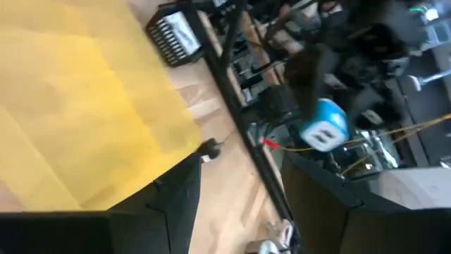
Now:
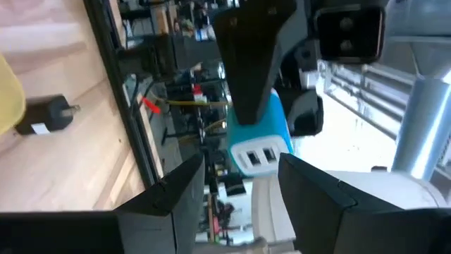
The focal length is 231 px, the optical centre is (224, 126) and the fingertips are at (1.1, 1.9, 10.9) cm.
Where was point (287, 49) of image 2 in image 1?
[327, 72]
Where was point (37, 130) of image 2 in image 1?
[204, 159]
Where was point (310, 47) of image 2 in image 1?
[351, 63]
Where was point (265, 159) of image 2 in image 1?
[328, 137]
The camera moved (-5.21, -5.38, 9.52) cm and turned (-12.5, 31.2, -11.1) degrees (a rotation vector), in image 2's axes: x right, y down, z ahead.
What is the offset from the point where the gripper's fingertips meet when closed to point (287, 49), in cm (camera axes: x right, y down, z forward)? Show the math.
Match in image 1: (327, 72)
Lens distortion: small
With the camera's turn undone = (327, 72) rotated by (12.5, -31.2, 11.1) degrees = (211, 31)
Parallax in x = 211 − 287 = -76 px
Pixels from centre = 211 − 224 = -13 px
Depth = (focal length × move right − pixels from centre × move ahead) / parallax = (231 × (-5.21) − (-13) × 9.52) / (-76) = (-1203.51 − (-123.76)) / (-76) = -1079.75 / (-76) = 14.2 cm
Right of the camera = (x − centre x) × depth / focal length = (287 − 224) × 14.2 / 231 = 3.9 cm
Down from the camera = (y − centre y) × depth / focal length = (49 − 126) × 14.2 / 231 = -4.7 cm
Offset = (right, down, depth) − fingertips = (3.9, -4.7, 14.2) − (1.1, 1.9, 10.9) = (2.8, -6.6, 3.3) cm
Between the fingers? no
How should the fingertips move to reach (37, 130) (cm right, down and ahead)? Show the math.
Match in image 1: (204, 159)
Lens distortion: small
With the camera's turn undone = (204, 159) rotated by (12.5, -31.2, 11.1) degrees = (54, 89)
Parallax in y = 89 − 130 = -41 px
Pixels from centre = 89 − 126 = -37 px
Depth = (focal length × move down − pixels from centre × move ahead) / parallax = (231 × (-5.38) − (-37) × 9.52) / (-41) = (-1242.78 − (-352.24)) / (-41) = -890.54 / (-41) = 21.7 cm
Right of the camera ≈ -17.8 cm
Down from the camera ≈ 0.4 cm
Offset = (right, down, depth) − fingertips = (-17.8, 0.4, 21.7) − (1.1, 1.9, 10.9) = (-18.9, -1.5, 10.8) cm
Between the fingers? no
